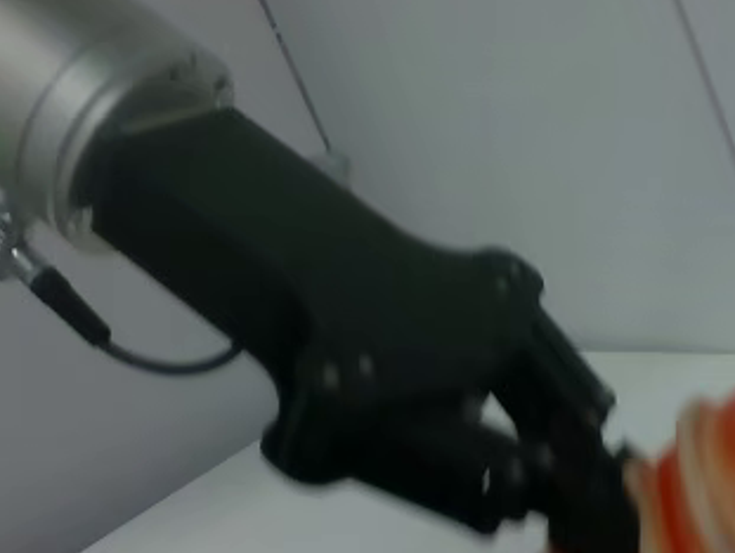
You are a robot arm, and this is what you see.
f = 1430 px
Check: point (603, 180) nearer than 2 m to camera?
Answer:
Yes
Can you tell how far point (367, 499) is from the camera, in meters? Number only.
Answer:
0.791
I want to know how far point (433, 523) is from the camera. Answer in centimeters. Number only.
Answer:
71.5
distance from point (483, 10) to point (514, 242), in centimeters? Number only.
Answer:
15.7
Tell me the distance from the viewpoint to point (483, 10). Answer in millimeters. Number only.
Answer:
808
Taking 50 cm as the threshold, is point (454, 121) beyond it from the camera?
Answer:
Yes
